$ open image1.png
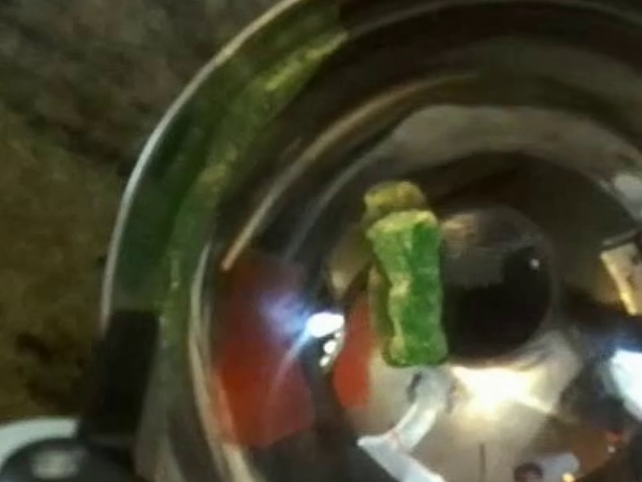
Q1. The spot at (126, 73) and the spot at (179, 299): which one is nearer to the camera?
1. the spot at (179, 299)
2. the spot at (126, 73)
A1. 1.

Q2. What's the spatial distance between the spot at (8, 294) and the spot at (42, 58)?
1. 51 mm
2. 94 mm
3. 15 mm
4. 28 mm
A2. 1.

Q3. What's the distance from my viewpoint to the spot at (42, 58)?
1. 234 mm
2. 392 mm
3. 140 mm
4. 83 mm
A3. 1.

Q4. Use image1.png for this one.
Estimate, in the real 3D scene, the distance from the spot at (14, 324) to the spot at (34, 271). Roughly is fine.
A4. 13 mm

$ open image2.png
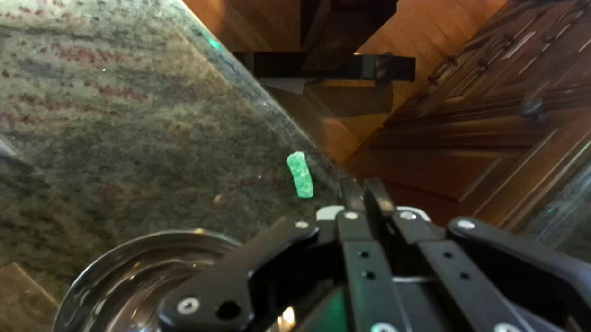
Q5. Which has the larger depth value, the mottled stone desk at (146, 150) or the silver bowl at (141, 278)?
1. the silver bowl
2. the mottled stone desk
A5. 2.

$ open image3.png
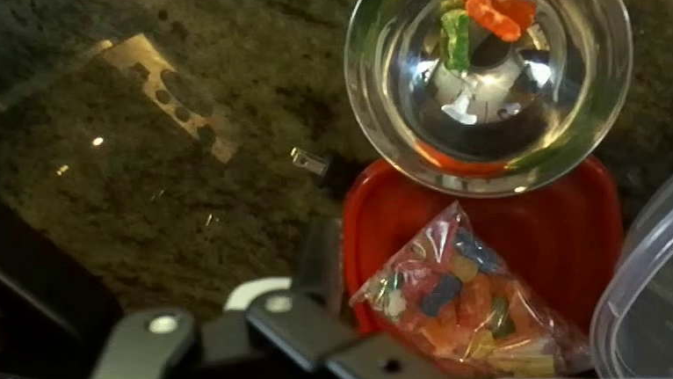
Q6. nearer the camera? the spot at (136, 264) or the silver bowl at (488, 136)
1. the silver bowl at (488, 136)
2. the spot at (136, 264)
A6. 1.

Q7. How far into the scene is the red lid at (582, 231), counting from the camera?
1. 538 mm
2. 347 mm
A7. 2.

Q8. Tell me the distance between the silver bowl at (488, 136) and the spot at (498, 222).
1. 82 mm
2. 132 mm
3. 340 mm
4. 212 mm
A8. 1.

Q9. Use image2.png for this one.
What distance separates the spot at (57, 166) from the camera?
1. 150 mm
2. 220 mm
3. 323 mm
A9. 2.

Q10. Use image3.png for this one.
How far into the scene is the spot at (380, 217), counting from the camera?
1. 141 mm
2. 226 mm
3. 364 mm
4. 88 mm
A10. 3.

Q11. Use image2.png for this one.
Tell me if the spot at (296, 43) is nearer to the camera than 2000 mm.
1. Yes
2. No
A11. 1.

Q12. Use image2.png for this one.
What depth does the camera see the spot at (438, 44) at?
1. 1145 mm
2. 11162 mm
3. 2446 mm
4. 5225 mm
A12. 1.

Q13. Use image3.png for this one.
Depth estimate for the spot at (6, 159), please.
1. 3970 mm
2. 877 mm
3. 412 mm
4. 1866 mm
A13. 3.

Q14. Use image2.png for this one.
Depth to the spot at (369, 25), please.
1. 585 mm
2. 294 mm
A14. 1.

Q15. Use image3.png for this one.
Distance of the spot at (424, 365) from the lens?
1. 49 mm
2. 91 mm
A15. 2.

